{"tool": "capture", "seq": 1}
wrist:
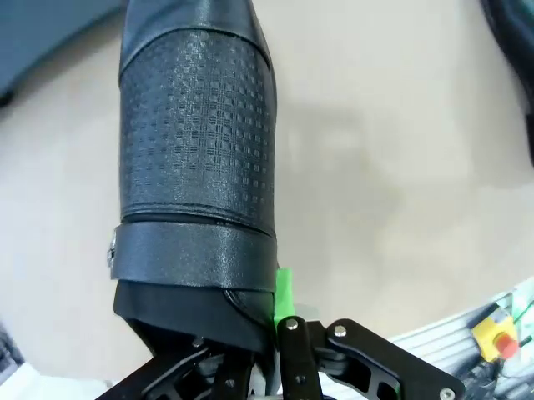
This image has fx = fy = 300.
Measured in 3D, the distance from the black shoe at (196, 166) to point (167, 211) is 0.7 in.
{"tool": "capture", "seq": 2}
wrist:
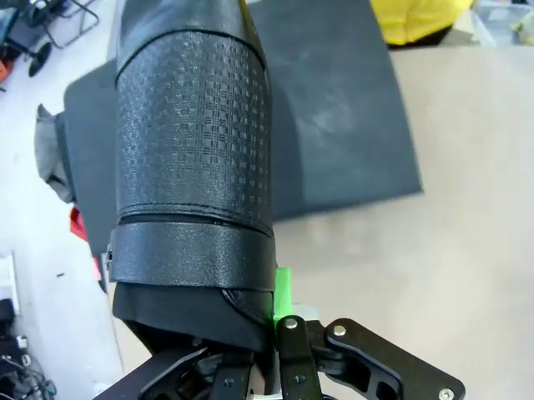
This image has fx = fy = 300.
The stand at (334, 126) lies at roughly 11.9 in from the camera.
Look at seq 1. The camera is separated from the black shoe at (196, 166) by 3.7 in.
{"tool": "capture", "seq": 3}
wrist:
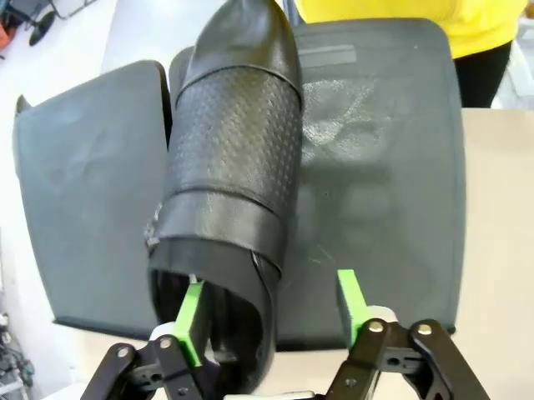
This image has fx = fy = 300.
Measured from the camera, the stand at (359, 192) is 8.0 in away.
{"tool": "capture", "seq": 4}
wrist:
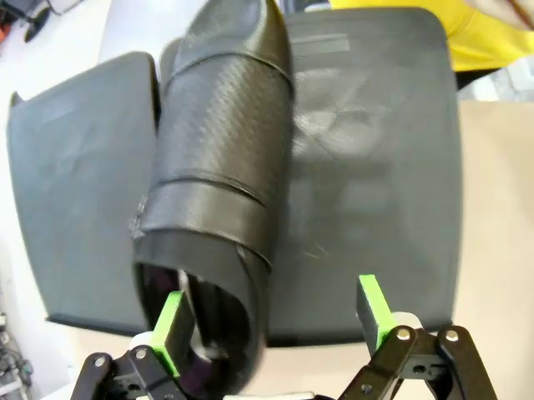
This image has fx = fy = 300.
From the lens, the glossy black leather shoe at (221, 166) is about 5.3 in away.
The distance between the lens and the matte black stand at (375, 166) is 7.6 in.
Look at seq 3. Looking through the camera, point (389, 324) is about 3.9 in away.
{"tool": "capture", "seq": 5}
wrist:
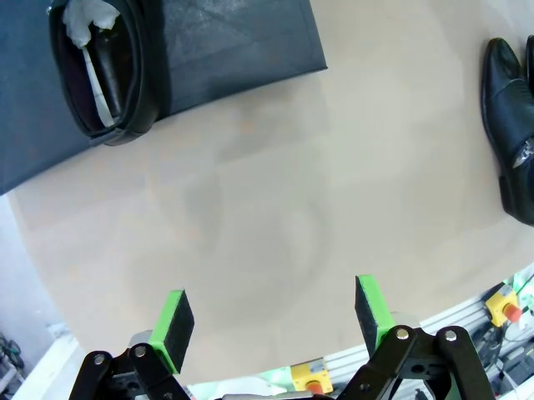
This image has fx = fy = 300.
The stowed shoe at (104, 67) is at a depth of 8.2 in.
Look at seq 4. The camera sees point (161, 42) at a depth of 54.1 in.
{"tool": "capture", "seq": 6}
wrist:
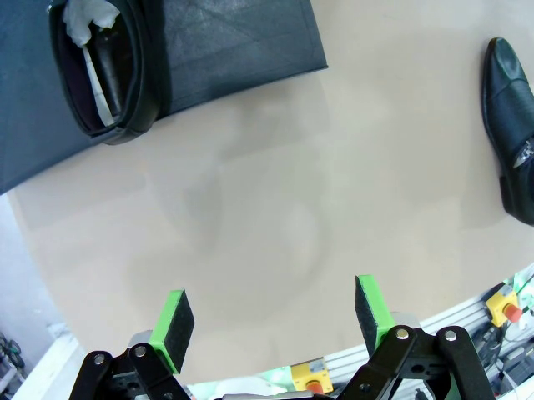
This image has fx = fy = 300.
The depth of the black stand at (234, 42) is 9.7 in.
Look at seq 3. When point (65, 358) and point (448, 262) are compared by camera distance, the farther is point (65, 358).
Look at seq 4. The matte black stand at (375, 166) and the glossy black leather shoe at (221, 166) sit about 4.4 in from each other.
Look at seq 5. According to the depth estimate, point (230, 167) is 13.6 in from the camera.
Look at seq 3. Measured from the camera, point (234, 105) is 5.9 in away.
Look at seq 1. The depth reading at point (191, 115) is 3.8 in.
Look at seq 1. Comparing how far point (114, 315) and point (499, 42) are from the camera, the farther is point (114, 315).
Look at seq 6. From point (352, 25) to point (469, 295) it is 17.6 in.
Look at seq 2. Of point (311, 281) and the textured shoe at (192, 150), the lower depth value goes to the textured shoe at (192, 150).
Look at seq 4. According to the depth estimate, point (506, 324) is 9.6 in from the camera.
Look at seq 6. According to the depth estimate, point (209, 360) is 16.4 in from the camera.
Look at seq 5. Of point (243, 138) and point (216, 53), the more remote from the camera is point (243, 138).
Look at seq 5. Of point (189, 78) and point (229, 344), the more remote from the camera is point (229, 344).
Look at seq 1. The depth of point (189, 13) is 3.8 in.
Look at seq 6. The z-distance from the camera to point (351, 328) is 16.2 in.
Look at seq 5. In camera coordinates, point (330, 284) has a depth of 15.3 in.
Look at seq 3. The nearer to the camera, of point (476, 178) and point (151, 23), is point (476, 178).
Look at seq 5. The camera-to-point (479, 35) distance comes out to 12.1 in.
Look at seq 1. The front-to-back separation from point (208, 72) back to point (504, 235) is 7.0 in.
